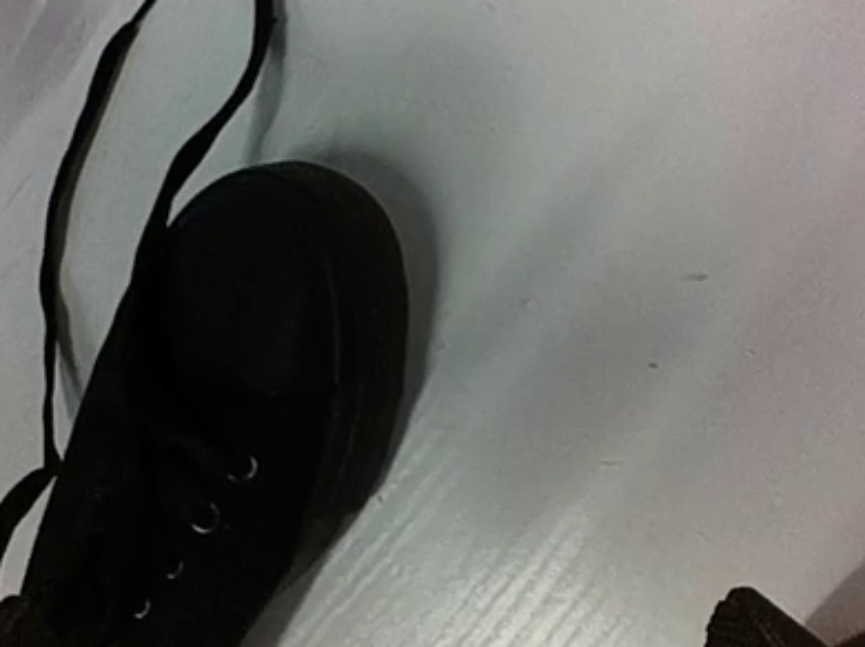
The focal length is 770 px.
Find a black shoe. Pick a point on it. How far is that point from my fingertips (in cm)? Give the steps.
Where the fingertips would meet: at (397, 640), depth ≈ 9.4 cm
Black shoe: at (231, 435), depth ≈ 17.7 cm
Ahead = object depth − fingertip depth = 17.7 − 9.4 = 8.3 cm
Right of the fingertips ≈ -3.8 cm
Down from the fingertips ≈ -0.9 cm
Distance = √(ahead² + right² + down²) = √(8.3² + (-3.8)² + (-0.9)²) = 9.2 cm
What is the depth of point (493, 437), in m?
0.195
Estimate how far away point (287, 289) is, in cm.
17.8
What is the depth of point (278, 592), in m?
0.193
